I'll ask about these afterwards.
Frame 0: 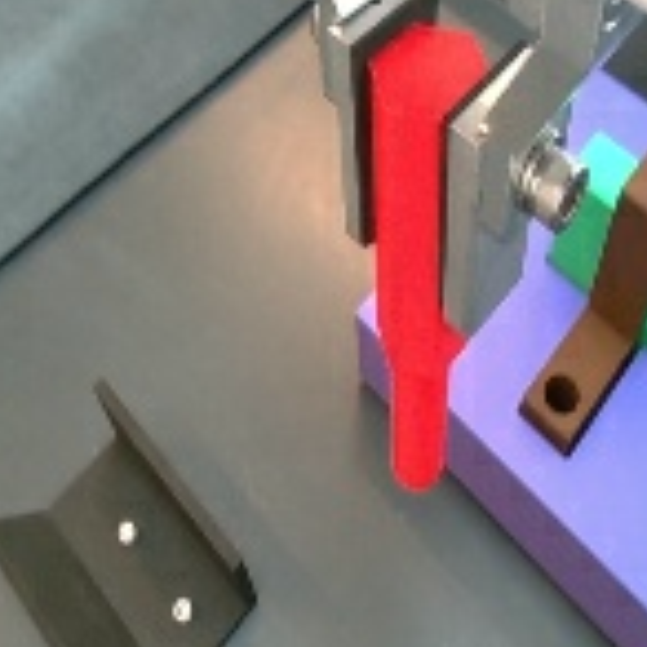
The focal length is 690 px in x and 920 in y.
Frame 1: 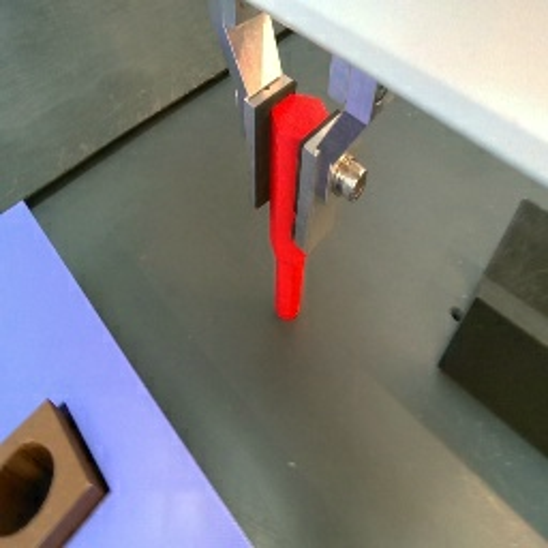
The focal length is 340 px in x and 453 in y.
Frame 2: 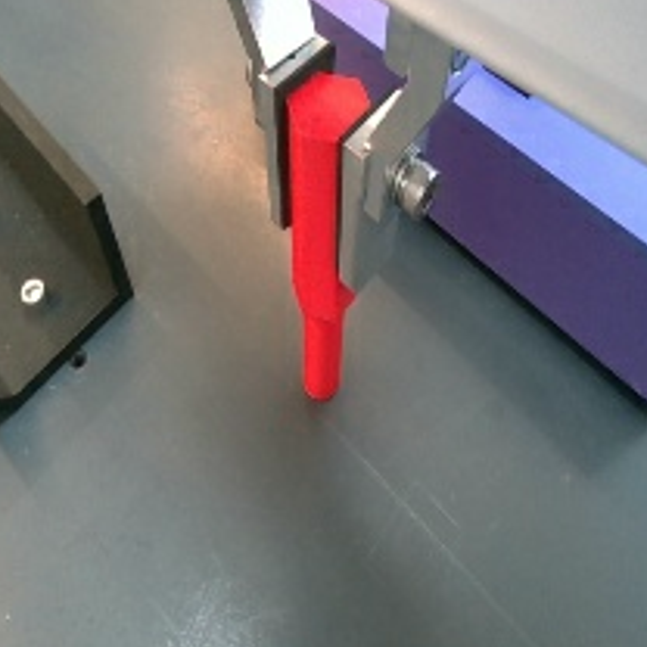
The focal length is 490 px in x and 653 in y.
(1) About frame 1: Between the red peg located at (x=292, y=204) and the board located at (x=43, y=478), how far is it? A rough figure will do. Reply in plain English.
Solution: They're about 12 cm apart.
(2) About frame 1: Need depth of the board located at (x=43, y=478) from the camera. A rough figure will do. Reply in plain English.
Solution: That's 11 cm.
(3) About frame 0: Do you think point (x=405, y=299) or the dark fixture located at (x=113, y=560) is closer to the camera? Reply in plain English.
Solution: It's point (x=405, y=299).
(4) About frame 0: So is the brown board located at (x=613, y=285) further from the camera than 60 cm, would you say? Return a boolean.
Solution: false
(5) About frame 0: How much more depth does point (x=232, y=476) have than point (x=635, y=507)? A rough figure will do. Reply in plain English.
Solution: 9 cm farther.
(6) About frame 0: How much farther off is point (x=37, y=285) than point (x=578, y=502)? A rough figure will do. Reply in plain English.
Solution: 16 cm, approximately.
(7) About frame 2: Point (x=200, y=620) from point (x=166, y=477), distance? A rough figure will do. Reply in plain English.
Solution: Around 4 cm, point to point.
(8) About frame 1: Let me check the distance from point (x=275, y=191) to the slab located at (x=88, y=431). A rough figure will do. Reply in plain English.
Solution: They're about 10 cm apart.
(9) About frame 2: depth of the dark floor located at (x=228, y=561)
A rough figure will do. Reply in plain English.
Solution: Roughly 17 cm.
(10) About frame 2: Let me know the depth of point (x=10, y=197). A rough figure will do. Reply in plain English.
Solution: Around 22 cm.
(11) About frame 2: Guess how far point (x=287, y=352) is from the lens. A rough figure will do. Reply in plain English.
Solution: Its depth is about 21 cm.
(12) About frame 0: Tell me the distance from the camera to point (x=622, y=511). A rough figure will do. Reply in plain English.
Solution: 33 cm or so.
